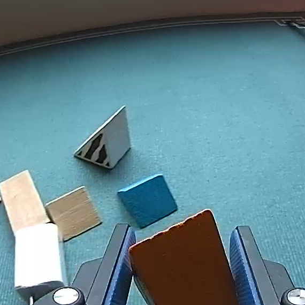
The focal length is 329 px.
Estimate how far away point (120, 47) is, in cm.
43.3
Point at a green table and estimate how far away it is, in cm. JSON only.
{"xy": [234, 85], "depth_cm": 34.3}
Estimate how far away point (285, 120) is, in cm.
29.3
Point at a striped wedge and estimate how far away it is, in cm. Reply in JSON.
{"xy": [106, 140], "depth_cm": 24.0}
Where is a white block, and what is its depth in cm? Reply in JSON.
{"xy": [38, 262], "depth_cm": 17.0}
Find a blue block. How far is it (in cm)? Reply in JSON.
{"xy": [148, 200], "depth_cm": 21.8}
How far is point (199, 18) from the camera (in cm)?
50.0
